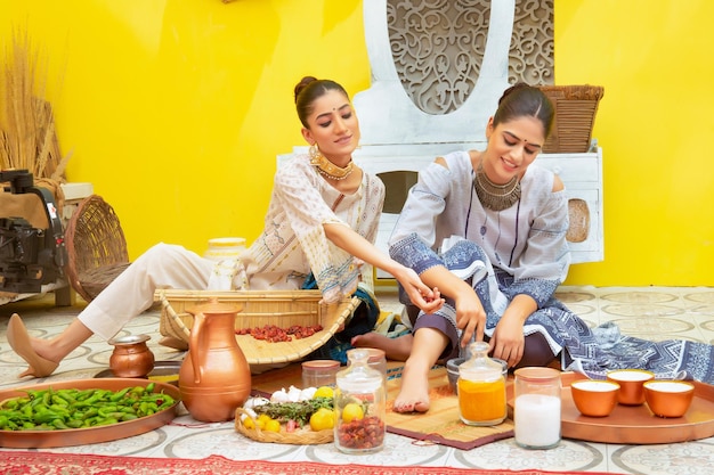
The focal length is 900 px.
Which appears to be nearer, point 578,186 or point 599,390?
point 599,390

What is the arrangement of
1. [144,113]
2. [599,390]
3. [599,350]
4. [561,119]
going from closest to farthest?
[599,390]
[599,350]
[561,119]
[144,113]

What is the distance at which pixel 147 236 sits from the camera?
15.7 feet

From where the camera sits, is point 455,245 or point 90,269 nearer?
point 455,245

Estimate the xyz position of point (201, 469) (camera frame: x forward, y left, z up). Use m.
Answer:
(1.89, 0.33, -0.49)

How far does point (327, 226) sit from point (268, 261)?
0.36 metres

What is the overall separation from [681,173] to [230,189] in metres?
2.22

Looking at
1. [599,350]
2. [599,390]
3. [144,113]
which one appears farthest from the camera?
[144,113]

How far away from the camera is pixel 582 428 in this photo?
78.8 inches

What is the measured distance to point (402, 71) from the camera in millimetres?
4348

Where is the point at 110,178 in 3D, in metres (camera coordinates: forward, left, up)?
(4.75, 1.30, 0.31)

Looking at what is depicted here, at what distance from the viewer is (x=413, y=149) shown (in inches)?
162

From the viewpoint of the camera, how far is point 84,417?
7.12ft

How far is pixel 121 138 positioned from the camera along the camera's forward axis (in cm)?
471

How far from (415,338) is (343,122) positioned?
0.69 metres

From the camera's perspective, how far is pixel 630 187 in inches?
169

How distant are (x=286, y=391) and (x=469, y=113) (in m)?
2.07

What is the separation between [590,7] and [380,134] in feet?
3.79

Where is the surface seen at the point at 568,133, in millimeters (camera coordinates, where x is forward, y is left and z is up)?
(3934, -921, 452)

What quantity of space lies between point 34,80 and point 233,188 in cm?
114

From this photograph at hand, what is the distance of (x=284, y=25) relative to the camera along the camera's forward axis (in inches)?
179

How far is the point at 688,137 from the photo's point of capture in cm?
420

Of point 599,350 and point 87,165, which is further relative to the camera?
point 87,165
